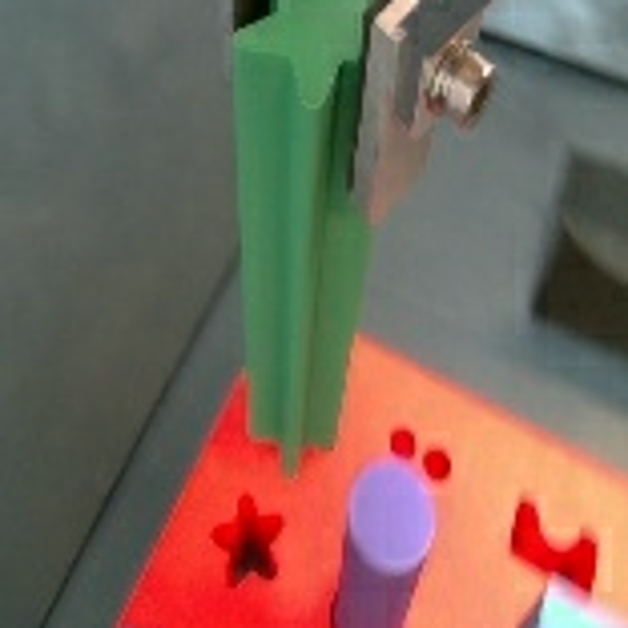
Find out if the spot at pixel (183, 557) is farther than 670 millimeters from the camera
No.

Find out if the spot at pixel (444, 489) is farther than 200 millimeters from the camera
Yes.

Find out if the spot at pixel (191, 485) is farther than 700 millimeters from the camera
No.

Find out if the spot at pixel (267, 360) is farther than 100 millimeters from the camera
Yes.

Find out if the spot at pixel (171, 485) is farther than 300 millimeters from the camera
Yes.

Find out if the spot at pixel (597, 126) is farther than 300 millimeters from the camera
Yes.

